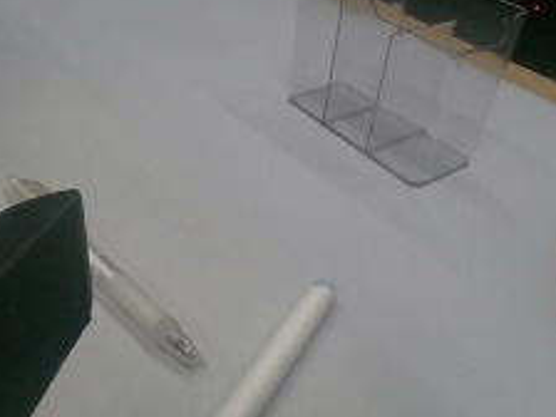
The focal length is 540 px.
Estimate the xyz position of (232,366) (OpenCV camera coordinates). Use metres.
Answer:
(-0.018, 0.061, 0.213)

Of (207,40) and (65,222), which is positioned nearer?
(65,222)

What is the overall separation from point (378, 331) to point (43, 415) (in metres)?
0.134

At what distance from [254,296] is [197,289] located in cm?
2.6

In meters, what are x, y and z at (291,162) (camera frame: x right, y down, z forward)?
(0.008, -0.029, 0.332)

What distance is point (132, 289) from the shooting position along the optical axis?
234 millimetres

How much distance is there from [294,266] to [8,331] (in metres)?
0.199

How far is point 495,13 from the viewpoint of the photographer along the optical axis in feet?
0.992

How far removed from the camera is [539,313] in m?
0.256

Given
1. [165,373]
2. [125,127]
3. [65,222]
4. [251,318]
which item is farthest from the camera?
[125,127]

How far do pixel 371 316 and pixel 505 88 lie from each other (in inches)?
11.88

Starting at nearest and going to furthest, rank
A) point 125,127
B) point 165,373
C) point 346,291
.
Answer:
point 165,373 → point 346,291 → point 125,127

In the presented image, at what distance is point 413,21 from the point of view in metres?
0.341

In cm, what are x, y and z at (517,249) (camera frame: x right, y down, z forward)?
(12.8, 2.2, 29.2)

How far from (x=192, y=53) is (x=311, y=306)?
28.7cm

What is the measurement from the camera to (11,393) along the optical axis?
0.068 m

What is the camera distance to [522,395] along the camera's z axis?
0.220m

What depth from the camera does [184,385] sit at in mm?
203

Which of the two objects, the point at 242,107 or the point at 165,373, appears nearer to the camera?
the point at 165,373

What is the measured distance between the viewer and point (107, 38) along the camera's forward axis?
0.445 metres

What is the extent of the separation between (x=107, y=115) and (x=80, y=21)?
0.170 m

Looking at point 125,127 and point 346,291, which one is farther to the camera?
point 125,127

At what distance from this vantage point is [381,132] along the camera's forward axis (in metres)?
0.330
